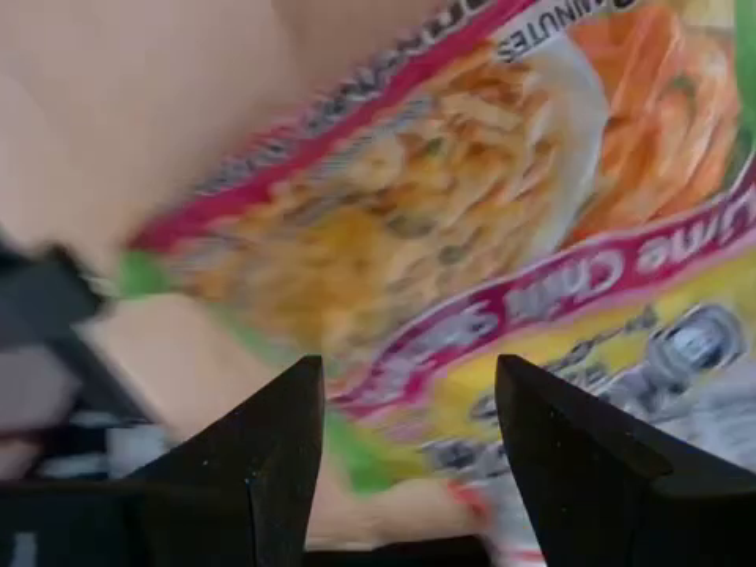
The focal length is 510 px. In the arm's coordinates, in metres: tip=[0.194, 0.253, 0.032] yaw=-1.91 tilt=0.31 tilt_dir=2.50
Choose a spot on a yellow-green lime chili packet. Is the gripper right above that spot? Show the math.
Yellow-green lime chili packet: at (500, 237)
Spot straight below the gripper: (417, 320)
Offset right in the picture ≈ 0.016 m
Offset up in the picture ≈ 0.023 m
Picture right, in the arm's axes = (cos(yaw), sin(yaw)) = (cos(-1.91), sin(-1.91)) = (-0.333, -0.943)
Picture up, in the arm's axes = (-sin(yaw), cos(yaw)) = (0.943, -0.333)
Move = offset right × picture right + offset up × picture up = 0.016 × (-0.333, -0.943) + 0.023 × (0.943, -0.333) = (0.016, -0.023) m
New position = tip + move = (0.194, 0.253) + (0.016, -0.023) = (0.210, 0.230) m
Length of the move = √(0.016² + (-0.023)²) = 0.028 m
Lined up (within 0.02 m)? 0.028 ≥ 0.02, so no
